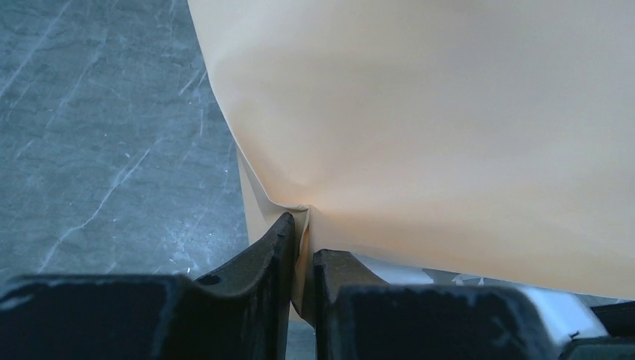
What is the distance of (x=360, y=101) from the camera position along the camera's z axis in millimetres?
213

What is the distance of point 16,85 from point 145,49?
0.101 meters

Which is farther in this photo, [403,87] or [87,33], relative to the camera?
[87,33]

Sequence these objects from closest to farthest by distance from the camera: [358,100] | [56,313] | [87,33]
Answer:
[56,313], [358,100], [87,33]

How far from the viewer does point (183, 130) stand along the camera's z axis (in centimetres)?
25.3

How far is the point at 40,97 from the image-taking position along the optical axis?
243 millimetres

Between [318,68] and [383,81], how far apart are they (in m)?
0.043

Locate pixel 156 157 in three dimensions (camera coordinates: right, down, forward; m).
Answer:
(-0.127, -0.019, 0.255)

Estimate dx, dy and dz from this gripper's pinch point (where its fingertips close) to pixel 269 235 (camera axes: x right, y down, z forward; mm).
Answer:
(-10, 1, -40)

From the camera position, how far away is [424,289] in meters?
0.032

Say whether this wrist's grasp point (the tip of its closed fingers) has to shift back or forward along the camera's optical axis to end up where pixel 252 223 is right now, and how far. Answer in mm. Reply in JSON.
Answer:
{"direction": "forward", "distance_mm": 119}

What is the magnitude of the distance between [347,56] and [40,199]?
10.32 inches

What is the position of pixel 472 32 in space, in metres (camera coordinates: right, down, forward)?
(0.105, -0.100, 0.216)

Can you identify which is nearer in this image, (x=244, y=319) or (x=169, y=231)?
(x=244, y=319)

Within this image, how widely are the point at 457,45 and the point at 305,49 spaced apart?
4.05 inches

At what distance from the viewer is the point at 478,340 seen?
0.030m

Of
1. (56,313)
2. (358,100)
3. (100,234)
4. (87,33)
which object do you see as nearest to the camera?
(56,313)

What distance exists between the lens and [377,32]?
0.214m

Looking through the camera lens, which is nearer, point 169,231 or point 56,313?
point 56,313

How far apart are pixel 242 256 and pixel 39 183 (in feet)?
0.837

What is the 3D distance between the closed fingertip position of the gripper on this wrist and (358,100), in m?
0.101

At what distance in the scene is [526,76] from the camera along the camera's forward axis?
22.0cm

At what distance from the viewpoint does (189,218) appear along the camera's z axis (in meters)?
0.264

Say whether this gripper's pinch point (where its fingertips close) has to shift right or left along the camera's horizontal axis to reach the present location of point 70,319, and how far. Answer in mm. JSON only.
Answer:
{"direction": "left", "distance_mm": 18}

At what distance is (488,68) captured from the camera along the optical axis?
218 millimetres

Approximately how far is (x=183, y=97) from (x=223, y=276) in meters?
0.210

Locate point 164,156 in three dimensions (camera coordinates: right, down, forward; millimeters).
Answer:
(-121, -20, 255)
